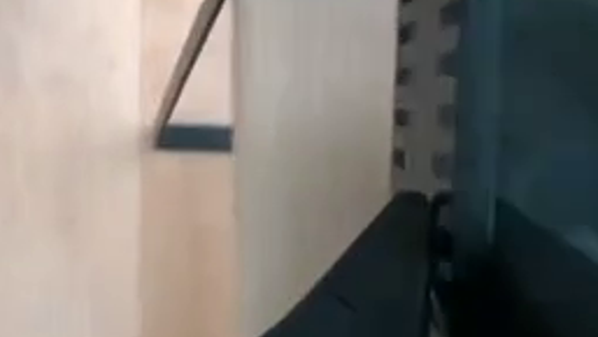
<question>Depth of point column 173, row 103 from the viewer?</question>
<answer>approx. 0.292 meters</answer>
<question>between point column 366, row 87 and point column 159, row 305 which is further from camera</question>
<answer>point column 159, row 305</answer>
<question>Is point column 178, row 133 or point column 485, row 42 the nearer one?</question>
<answer>point column 485, row 42</answer>
<question>How far does the camera sit from point column 478, row 126?</question>
<answer>approx. 0.092 meters</answer>
<question>Could you estimate how far point column 492, row 210 is from the camera?</question>
<answer>approx. 0.092 meters</answer>
<question>Distance from point column 173, row 103 to point column 366, row 87?</question>
<answer>approx. 0.139 meters</answer>
<question>Straight-line distance, point column 478, row 126 to point column 159, row 305?</question>
<answer>approx. 0.219 meters</answer>
